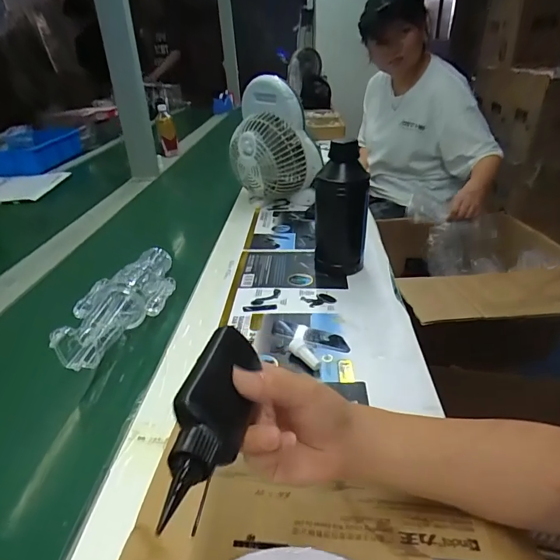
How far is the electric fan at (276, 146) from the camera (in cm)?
96.9
